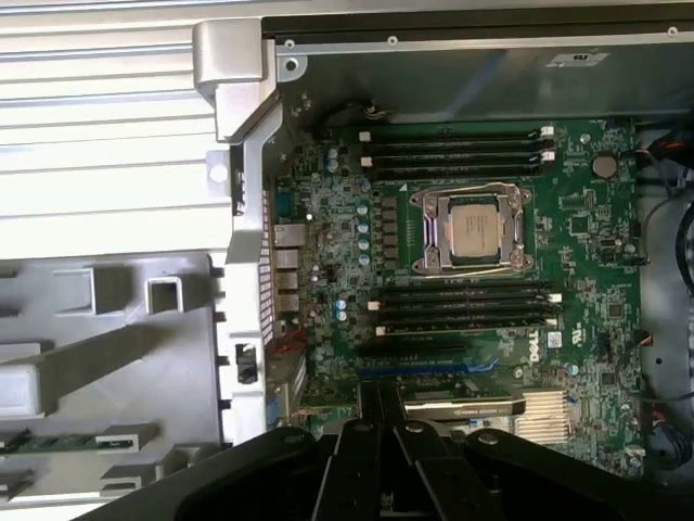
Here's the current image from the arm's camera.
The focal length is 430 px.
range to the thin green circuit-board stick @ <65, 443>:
36 cm
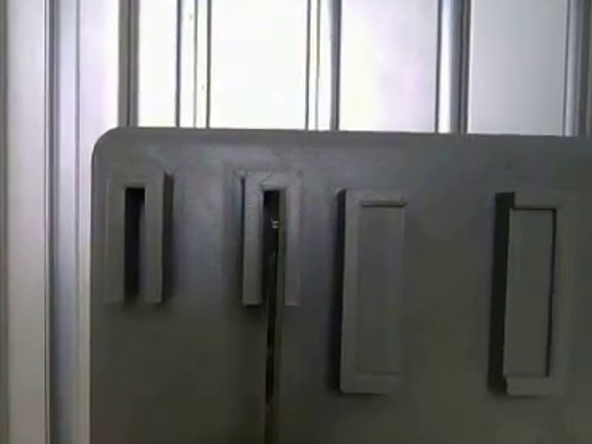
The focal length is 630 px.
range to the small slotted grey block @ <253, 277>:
16 cm
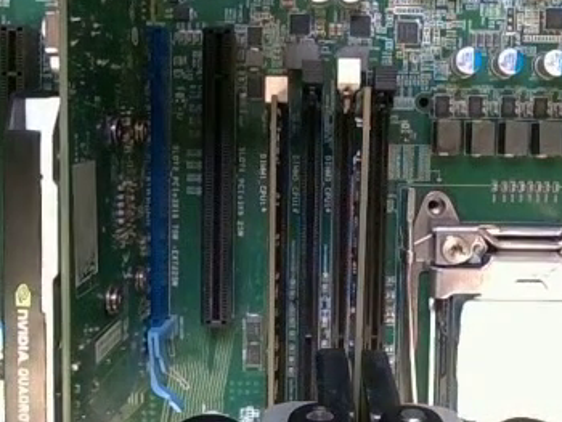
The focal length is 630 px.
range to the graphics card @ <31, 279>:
13 cm
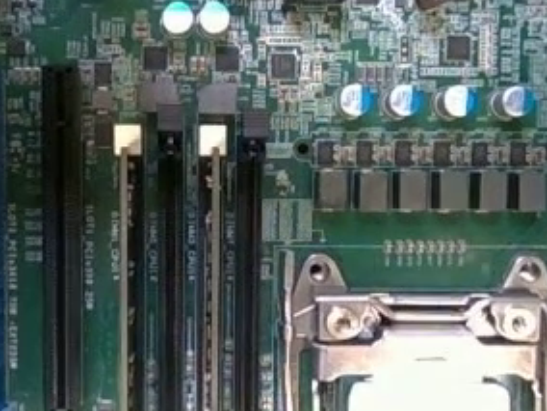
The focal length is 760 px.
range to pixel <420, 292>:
21 cm
